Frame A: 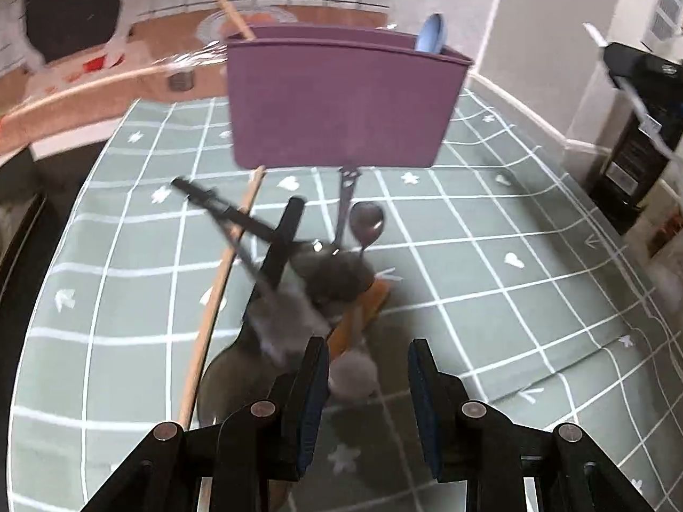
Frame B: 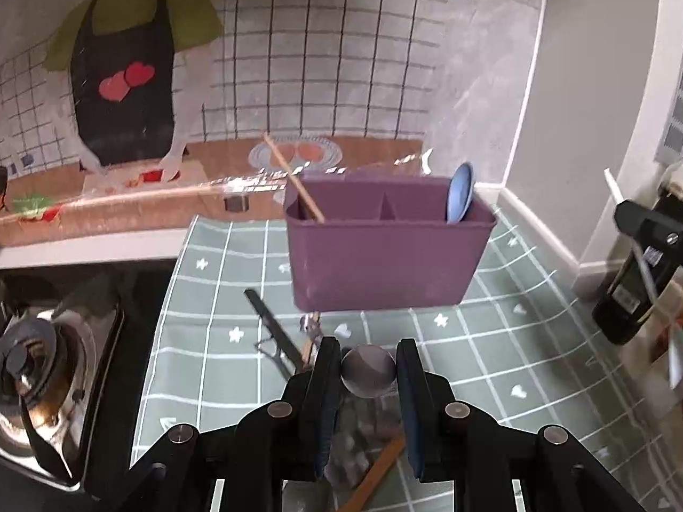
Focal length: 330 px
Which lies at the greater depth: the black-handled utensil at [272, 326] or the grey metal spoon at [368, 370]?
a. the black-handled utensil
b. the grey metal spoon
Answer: a. the black-handled utensil
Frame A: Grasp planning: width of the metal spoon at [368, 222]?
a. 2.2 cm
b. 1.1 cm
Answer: a. 2.2 cm
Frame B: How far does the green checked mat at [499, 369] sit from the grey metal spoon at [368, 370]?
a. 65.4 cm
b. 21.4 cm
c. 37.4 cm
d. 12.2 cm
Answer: b. 21.4 cm
